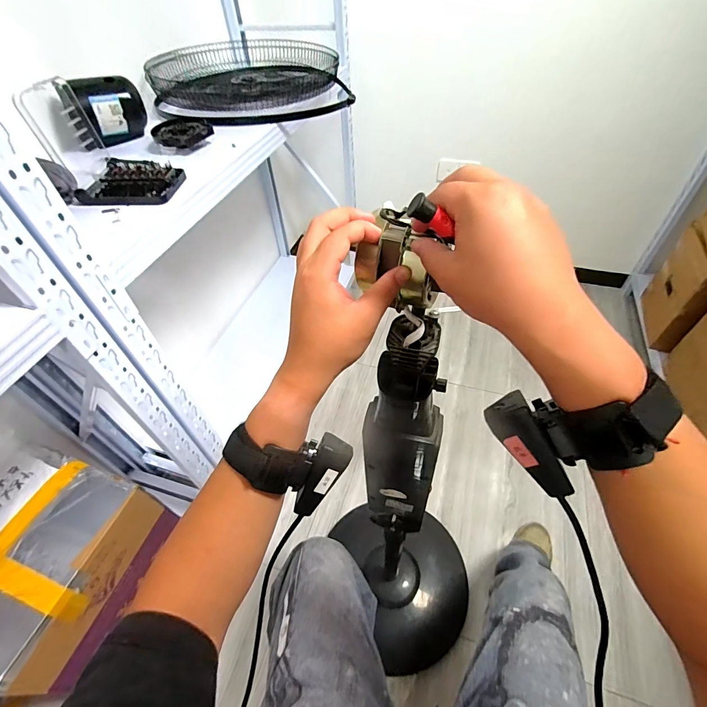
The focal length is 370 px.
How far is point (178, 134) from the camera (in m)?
0.79
